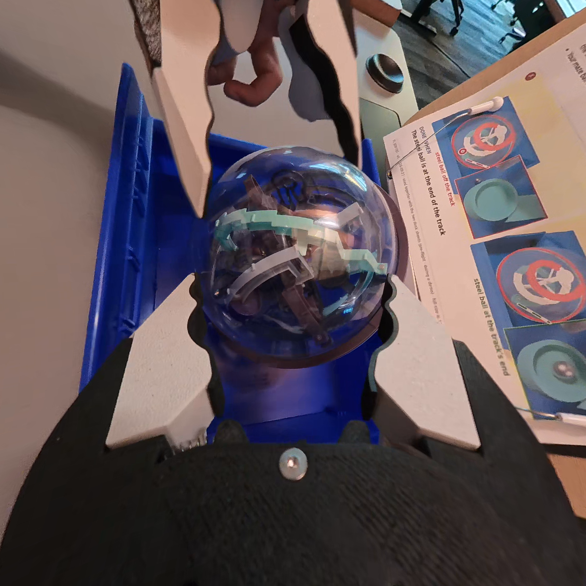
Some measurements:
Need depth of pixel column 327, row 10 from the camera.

about 13.7cm

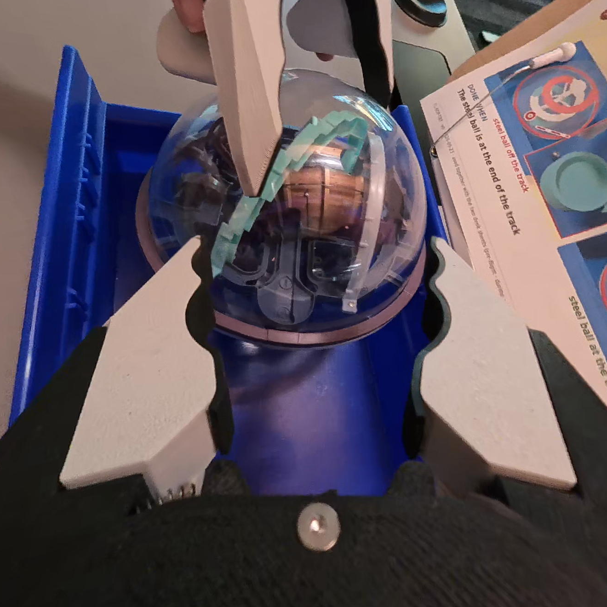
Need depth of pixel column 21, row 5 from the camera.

about 30.2cm

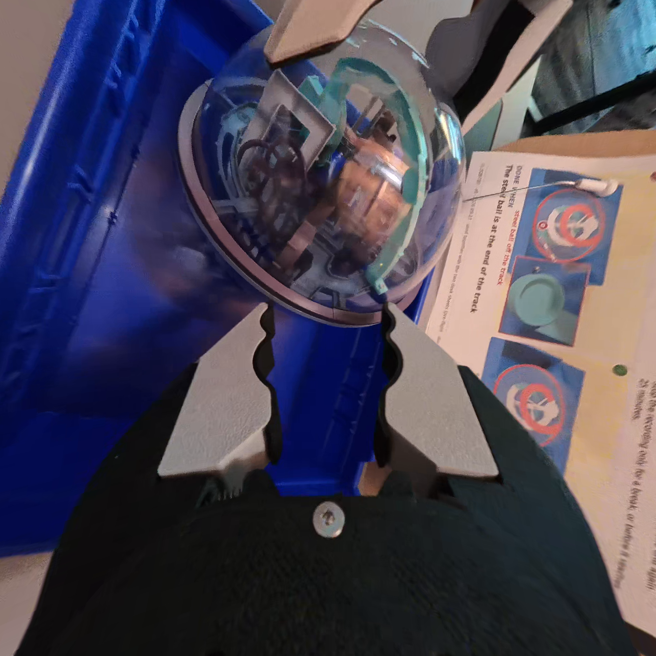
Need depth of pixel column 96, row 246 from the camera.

about 17.4cm

